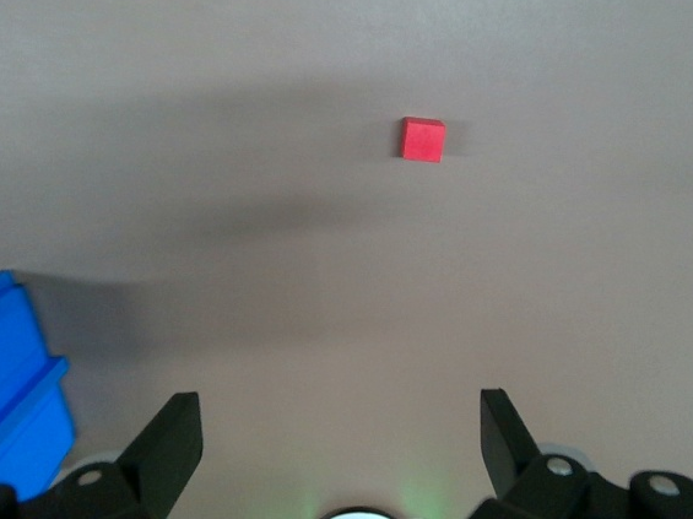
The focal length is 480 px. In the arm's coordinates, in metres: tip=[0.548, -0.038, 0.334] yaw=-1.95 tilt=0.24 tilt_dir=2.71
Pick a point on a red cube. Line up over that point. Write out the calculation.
Red cube: pixel (423, 133)
Spot straight below the gripper: (362, 168)
Error right in the picture ≈ 0.058 m
Error up in the picture ≈ 0.040 m
Picture right, in the arm's axes = (cos(yaw), sin(yaw)) = (cos(-1.95), sin(-1.95)) = (-0.370, -0.929)
Picture up, in the arm's axes = (-sin(yaw), cos(yaw)) = (0.929, -0.370)
Move = error right × picture right + error up × picture up = 0.058 × (-0.370, -0.929) + 0.040 × (0.929, -0.370) = (0.016, -0.069) m
Target = tip + move = (0.548, -0.038) + (0.016, -0.069) = (0.564, -0.107) m
Length of the move = √(0.016² + (-0.069)²) = 0.071 m
Lined up before the move (within 0.02 m)? 0.071 ≥ 0.02, so no
